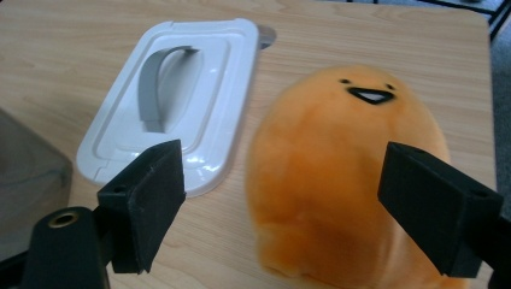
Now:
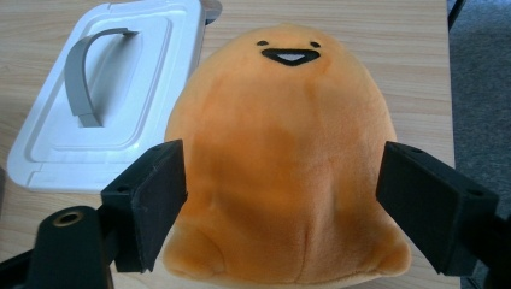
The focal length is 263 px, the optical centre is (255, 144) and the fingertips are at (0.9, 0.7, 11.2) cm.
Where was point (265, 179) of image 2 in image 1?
[356, 197]
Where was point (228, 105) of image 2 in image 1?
[322, 132]
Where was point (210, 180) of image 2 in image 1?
[301, 194]
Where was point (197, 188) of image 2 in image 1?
[288, 200]
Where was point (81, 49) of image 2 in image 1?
[156, 61]
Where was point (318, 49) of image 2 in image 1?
[394, 92]
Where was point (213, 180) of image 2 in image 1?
[305, 194]
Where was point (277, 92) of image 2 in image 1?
[365, 126]
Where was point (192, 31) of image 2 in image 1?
[250, 55]
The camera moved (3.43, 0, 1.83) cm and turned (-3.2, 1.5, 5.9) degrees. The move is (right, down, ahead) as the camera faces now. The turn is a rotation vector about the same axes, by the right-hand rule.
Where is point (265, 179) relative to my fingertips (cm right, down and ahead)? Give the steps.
Match in image 1: (356, 197)
Lens distortion: small
Corrected for the turn = (356, 197) rotated by (3.2, -1.5, -5.9) degrees = (351, 171)
Shift in x = 351 - 265 = 86 px
Pixels from centre = 351 - 255 = 96 px
Depth = (focal length * move right - pixels from centre * move ahead) / shift = (263 * 3.43 - 96 * 1.83) / 86 = (902.09 - 175.68) / 86 = 726.41 / 86 = 8.4 cm
Right of the camera = (x - centre x) * depth / focal length = (265 - 255) * 8.4 / 263 = 0.3 cm
Down from the camera = (y - centre y) * depth / focal length = (179 - 144) * 8.4 / 263 = 1.1 cm
From the fingertips = (right, down, depth) - fingertips = (0.3, 1.1, 8.4) - (0.9, 0.7, 11.2) = (-0.6, 0.4, -2.8) cm
If I closed now, would that point be between the fingertips? maybe
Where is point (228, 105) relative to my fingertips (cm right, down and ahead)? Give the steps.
Match in image 1: (322, 132)
Lens distortion: small
Corrected for the turn = (322, 132) rotated by (3.2, -1.5, -5.9) degrees = (313, 111)
Shift in x = 313 - 228 = 85 px
Pixels from centre = 313 - 255 = 58 px
Depth = (focal length * move right - pixels from centre * move ahead) / shift = (263 * 3.43 - 58 * 1.83) / 85 = (902.09 - 106.14) / 85 = 795.95 / 85 = 9.4 cm
Right of the camera = (x - centre x) * depth / focal length = (228 - 255) * 9.4 / 263 = -1.0 cm
Down from the camera = (y - centre y) * depth / focal length = (105 - 144) * 9.4 / 263 = -1.4 cm
From the fingertips = (right, down, depth) - fingertips = (-1.0, -1.4, 9.4) - (0.9, 0.7, 11.2) = (-1.9, -2.1, -1.8) cm
If I closed now, would that point be between the fingertips? no
